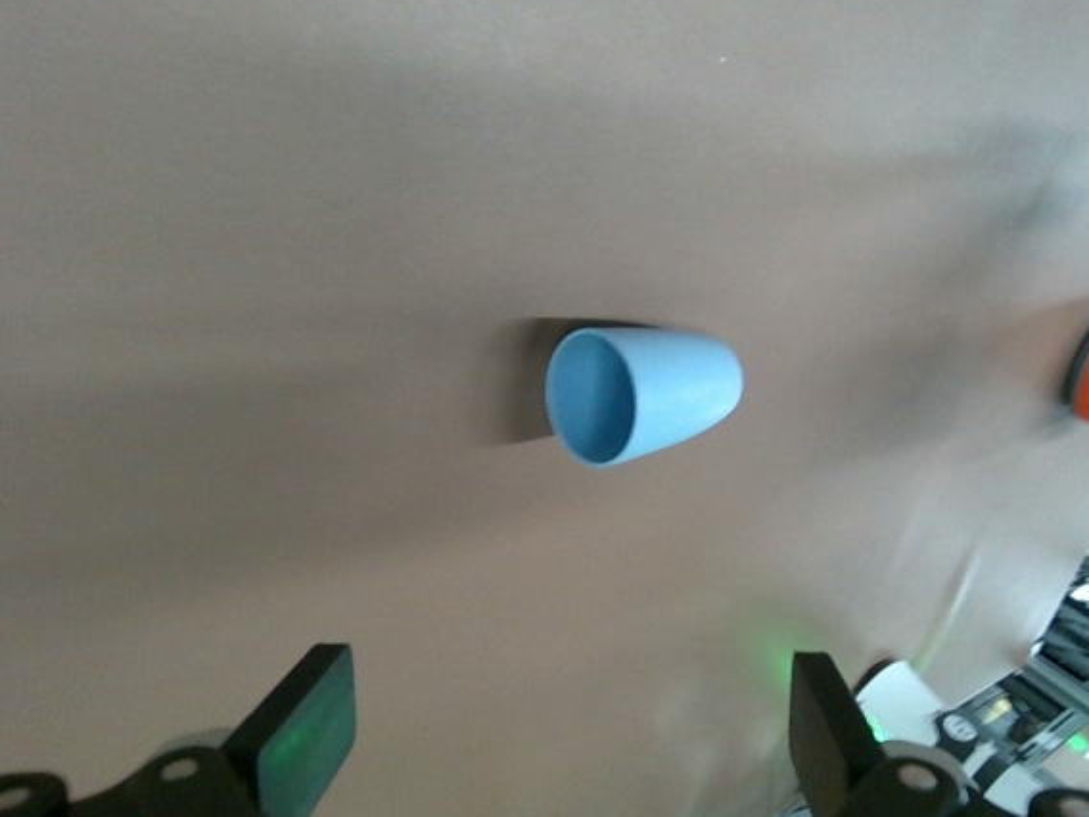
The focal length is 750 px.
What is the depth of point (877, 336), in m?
0.639
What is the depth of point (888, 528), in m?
0.818
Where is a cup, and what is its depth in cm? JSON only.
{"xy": [637, 401], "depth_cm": 39.5}
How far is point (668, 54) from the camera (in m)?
0.396
